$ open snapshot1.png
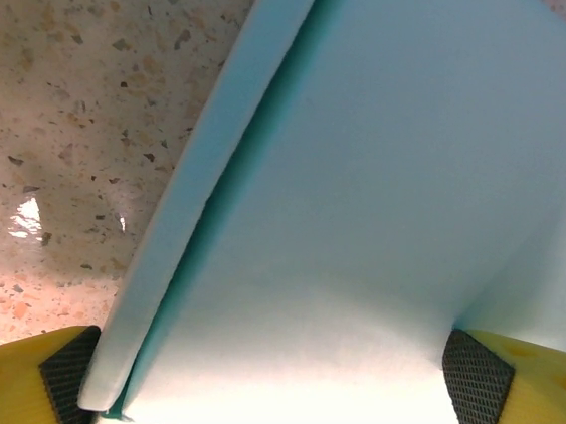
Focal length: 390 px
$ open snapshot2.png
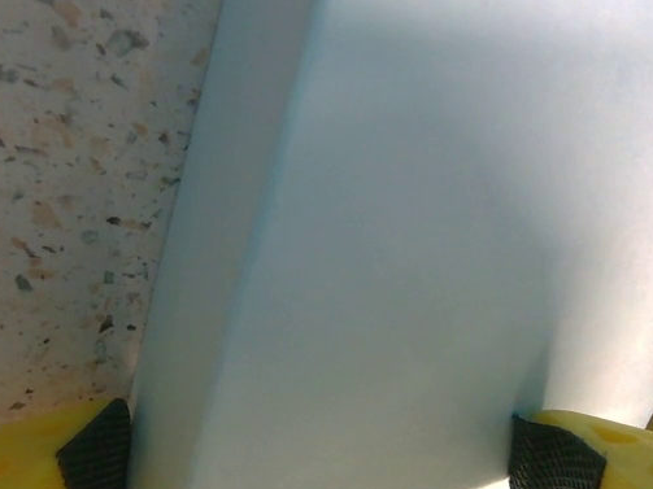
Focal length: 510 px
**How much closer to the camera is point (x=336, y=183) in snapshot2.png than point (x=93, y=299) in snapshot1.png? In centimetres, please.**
4.7 cm

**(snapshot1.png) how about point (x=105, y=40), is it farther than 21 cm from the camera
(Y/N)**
N

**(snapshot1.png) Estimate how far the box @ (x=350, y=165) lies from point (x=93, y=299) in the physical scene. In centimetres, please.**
8.3 cm

